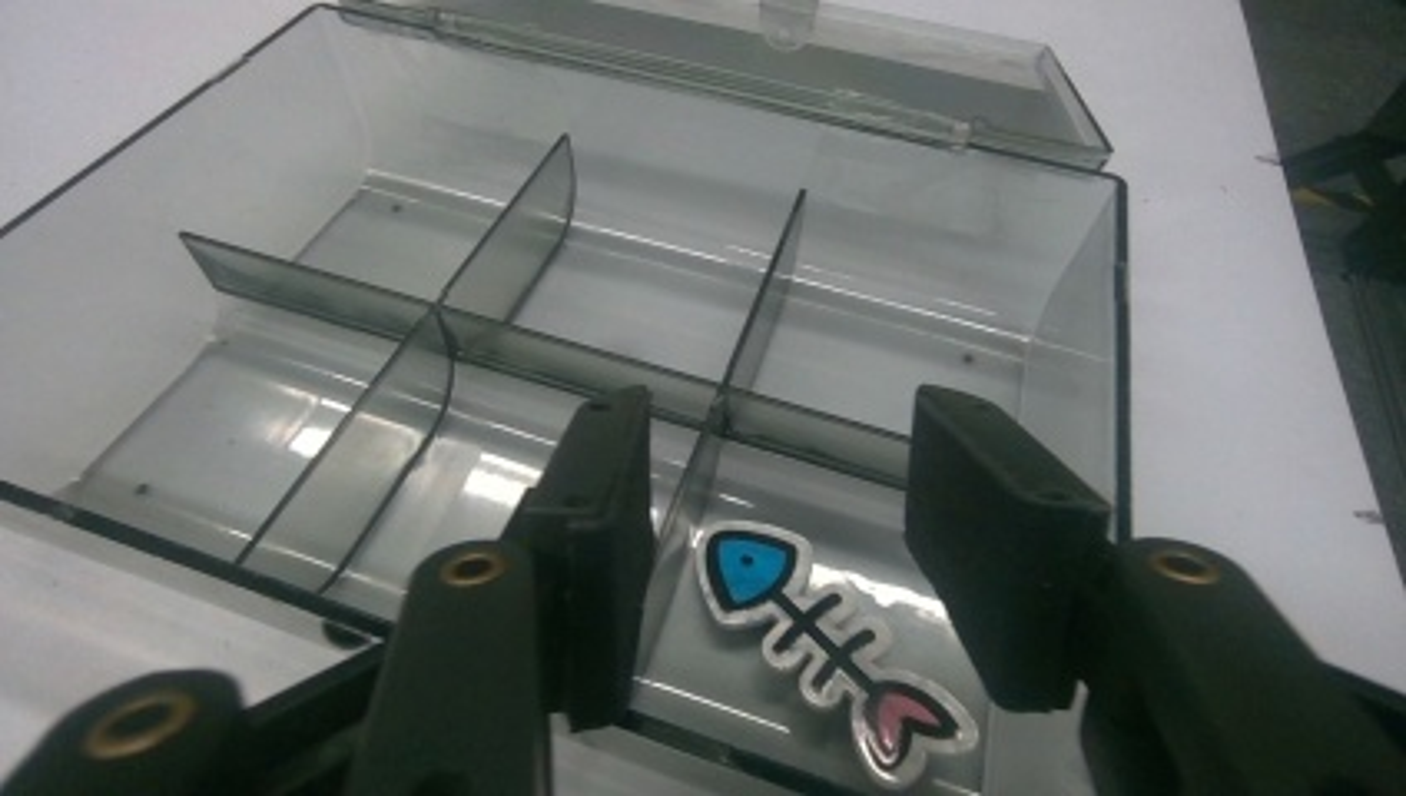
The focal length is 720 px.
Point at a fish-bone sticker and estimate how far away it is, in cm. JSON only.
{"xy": [910, 721], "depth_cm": 11.4}
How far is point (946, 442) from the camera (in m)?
0.080
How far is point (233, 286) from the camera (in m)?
0.156
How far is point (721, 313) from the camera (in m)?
0.173
